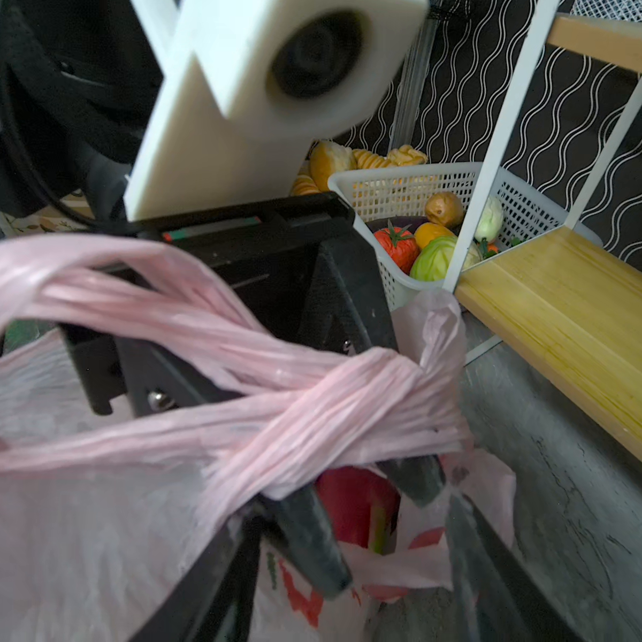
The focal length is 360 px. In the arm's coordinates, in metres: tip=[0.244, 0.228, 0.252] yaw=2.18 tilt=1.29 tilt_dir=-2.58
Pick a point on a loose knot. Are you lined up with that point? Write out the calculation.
Loose knot: at (331, 412)
Spot straight below the gripper: (318, 592)
Gap right in the picture ~ -0.009 m (measured parallel to the ground, though from here the point appears right of the landing spot)
Gap up in the picture ~ 0.012 m
Picture right, in the arm's axes = (cos(yaw), sin(yaw)) = (cos(2.18), sin(2.18)) = (-0.572, 0.820)
Picture up, in the arm's axes = (-sin(yaw), cos(yaw)) = (-0.820, -0.572)
Move = gap right * picture right + gap up * picture up = -0.009 * (-0.572, 0.820) + 0.012 * (-0.820, -0.572) = (-0.005, -0.014) m
Target = tip + move = (0.244, 0.228) + (-0.005, -0.014) = (0.239, 0.214) m
Distance to move = sqrt((-0.005)**2 + (-0.014)**2) = 0.015 m
Lined up (within 0.02 m)? 0.015 < 0.02, so yes
